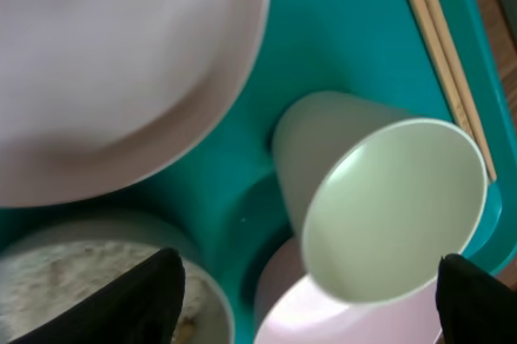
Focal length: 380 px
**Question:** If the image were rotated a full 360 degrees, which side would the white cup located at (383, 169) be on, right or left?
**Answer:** right

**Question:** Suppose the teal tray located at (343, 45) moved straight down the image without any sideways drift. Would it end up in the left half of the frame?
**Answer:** no

